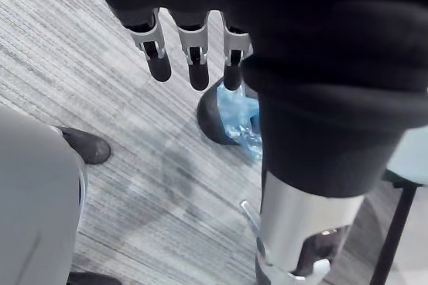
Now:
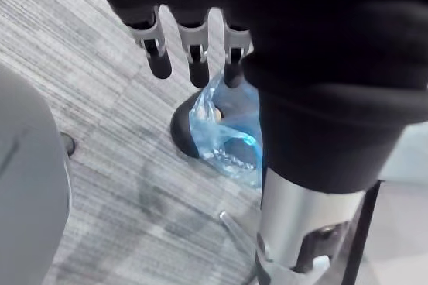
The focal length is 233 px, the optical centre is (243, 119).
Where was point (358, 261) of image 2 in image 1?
[387, 268]
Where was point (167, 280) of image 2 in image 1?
[186, 262]
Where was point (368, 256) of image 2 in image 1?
[398, 264]
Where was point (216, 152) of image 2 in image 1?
[242, 129]
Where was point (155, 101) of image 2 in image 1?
[182, 83]
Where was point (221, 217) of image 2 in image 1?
[243, 206]
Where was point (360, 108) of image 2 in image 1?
on the gripper
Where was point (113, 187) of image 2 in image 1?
[139, 164]
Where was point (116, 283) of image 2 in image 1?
[137, 258]
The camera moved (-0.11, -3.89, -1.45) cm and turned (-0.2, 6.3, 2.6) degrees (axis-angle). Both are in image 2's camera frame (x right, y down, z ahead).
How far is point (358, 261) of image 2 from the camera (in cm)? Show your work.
Match in image 1: (387, 268)
Lens distortion: small
Without the rotation = (387, 268) rotated by (0.2, -6.3, -2.6) degrees = (359, 252)
Shift in y = 252 - 261 = -9 px, too small to triangulate
Depth ≈ 98.4 cm
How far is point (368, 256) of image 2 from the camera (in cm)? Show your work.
Match in image 1: (398, 264)
Lens distortion: small
Without the rotation = (398, 264) rotated by (0.2, -6.3, -2.6) degrees = (369, 248)
Shift in y = 248 - 256 = -8 px, too small to triangulate
Depth ≈ 97.6 cm
